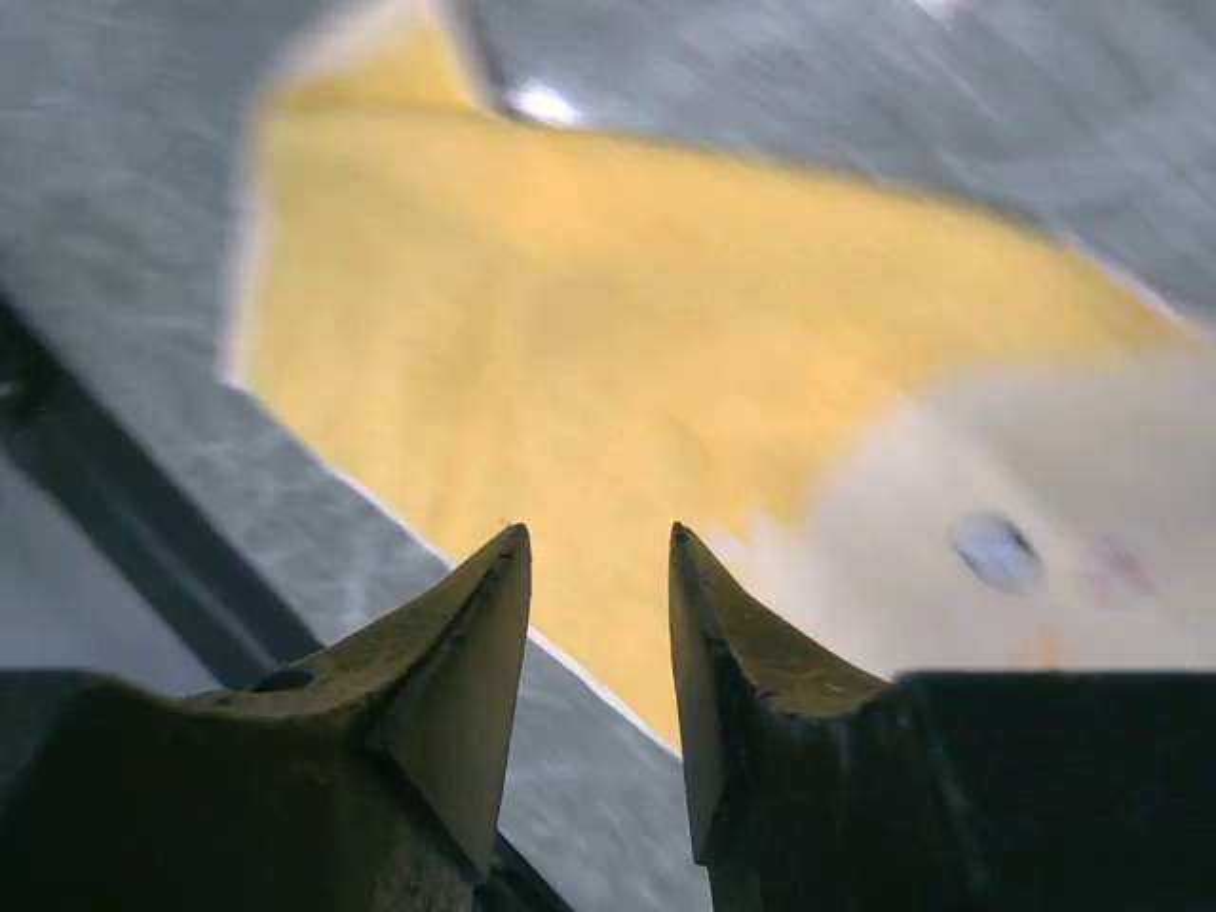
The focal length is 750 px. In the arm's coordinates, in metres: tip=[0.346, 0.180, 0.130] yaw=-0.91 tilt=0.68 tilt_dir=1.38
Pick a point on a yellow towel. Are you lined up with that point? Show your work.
Yellow towel: at (627, 360)
Going straight down, the gripper lands at: (779, 388)
Offset right in the image ≈ -0.057 m
Offset up in the image ≈ 0.002 m
Image right, in the arm's axes = (cos(yaw), sin(yaw)) = (cos(-0.91), sin(-0.91)) = (0.614, -0.790)
Image up, in the arm's axes = (-sin(yaw), cos(yaw)) = (0.790, 0.614)
Move = offset right · image right + offset up · image up = -0.057 · (0.614, -0.790) + 0.002 · (0.790, 0.614) = (-0.033, 0.046) m
New position = tip + move = (0.346, 0.180) + (-0.033, 0.046) = (0.313, 0.226) m
Length of the move = √((-0.033)² + 0.046²) = 0.057 m
Lined up (within 0.02 m)? 0.057 ≥ 0.02, so no
